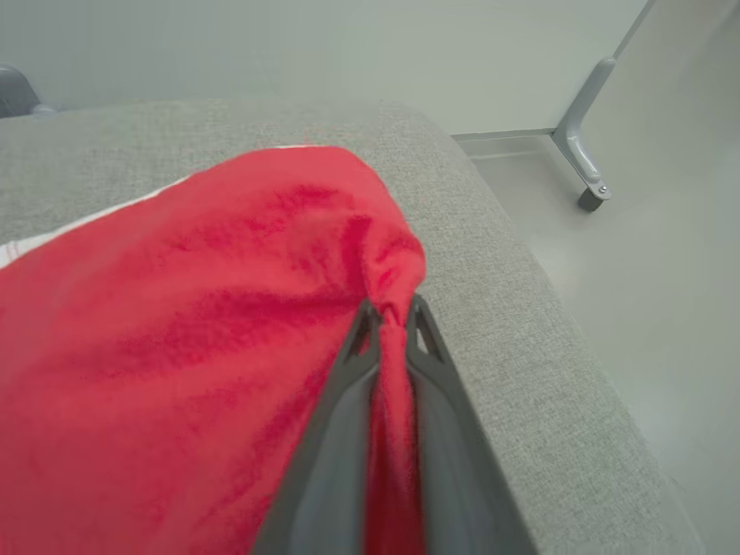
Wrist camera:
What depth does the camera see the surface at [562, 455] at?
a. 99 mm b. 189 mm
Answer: b
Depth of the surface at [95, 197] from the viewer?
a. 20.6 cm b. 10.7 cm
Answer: a
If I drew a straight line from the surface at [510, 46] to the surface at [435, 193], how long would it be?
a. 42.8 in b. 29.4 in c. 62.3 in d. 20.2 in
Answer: d
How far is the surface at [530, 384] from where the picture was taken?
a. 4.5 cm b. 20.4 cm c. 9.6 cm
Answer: b
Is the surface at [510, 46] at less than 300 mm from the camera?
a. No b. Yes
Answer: a
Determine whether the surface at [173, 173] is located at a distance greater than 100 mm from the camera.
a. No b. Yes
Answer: b
